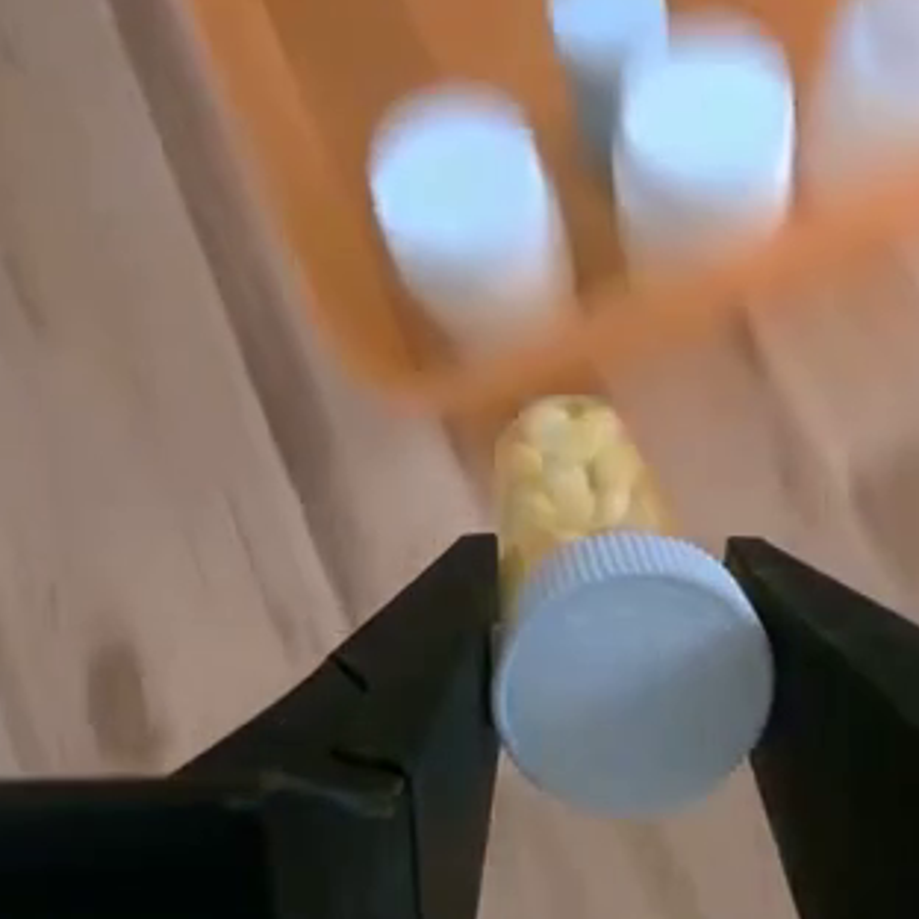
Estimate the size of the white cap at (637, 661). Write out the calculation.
Real size: about 2.6 cm
Opposite edges: (608, 810), (663, 536)
Size in the image = sqrt((663 - 608)^2 + (810 - 536)^2) = 279 px
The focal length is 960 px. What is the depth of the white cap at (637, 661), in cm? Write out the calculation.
Distance from the camera = focal length * real size / size in the image = 960 * 2.6 / 279 = 8.9 cm
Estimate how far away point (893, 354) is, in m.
0.249
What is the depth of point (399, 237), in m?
0.198
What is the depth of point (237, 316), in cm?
27.5
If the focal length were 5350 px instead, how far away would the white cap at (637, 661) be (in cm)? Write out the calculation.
Distance from the camera = focal length * real size / size in the image = 5350 * 2.6 / 279 = 49.9 cm
